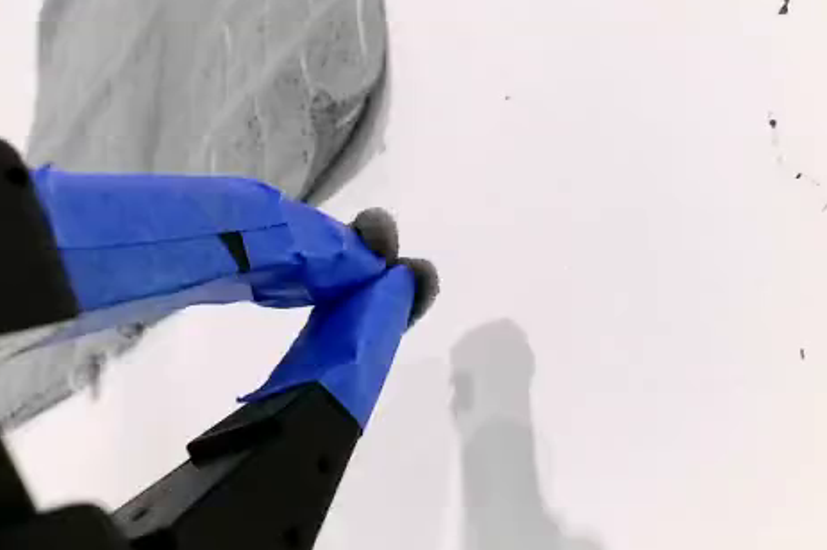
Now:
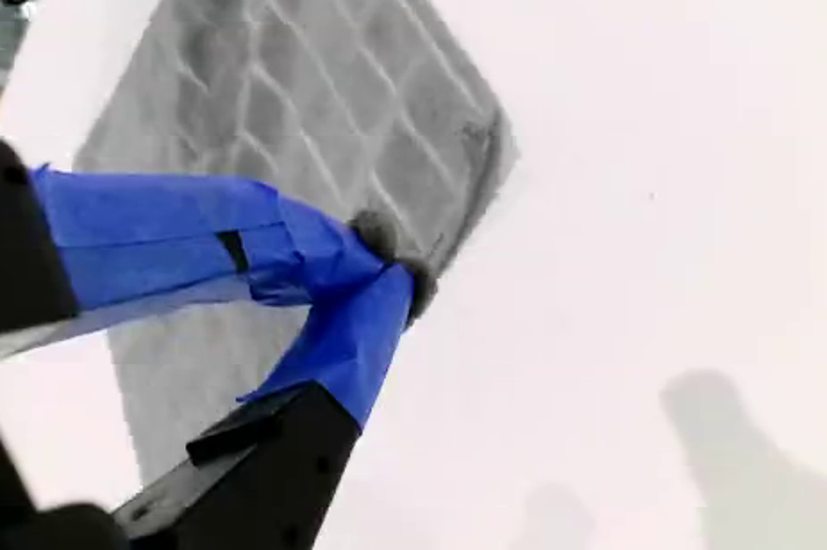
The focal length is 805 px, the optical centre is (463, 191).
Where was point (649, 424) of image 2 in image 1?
[422, 373]
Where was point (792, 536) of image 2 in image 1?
[519, 539]
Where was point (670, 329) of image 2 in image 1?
[473, 269]
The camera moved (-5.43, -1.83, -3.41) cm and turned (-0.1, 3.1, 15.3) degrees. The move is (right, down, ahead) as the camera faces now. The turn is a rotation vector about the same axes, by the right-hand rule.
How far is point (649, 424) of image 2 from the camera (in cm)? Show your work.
Match in image 1: (422, 373)
Lens distortion: small
Without the rotation = (422, 373) rotated by (0.1, -3.1, -15.3) degrees = (428, 382)
Disparity in x = 428 - 649 = -221 px
Pixels from centre = 428 - 463 = -35 px
Depth = (focal length * move right - pixels from centre * move ahead) / disparity = (805 * (-5.43) - (-35) * (-3.41)) / (-221) = (-4371.15 - 119.35) / (-221) = -4490.5 / (-221) = 20.3 cm
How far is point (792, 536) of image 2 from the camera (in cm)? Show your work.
Match in image 1: (519, 539)
Lens distortion: small
Without the rotation = (519, 539) rotated by (0.1, -3.1, -15.3) degrees = (565, 514)
Disparity in x = 565 - 792 = -227 px
Pixels from centre = 565 - 463 = 102 px
Depth = (focal length * move right - pixels from centre * move ahead) / disparity = (805 * (-5.43) - 102 * (-3.41)) / (-227) = (-4371.15 - (-347.82)) / (-227) = -4023.33 / (-227) = 17.7 cm
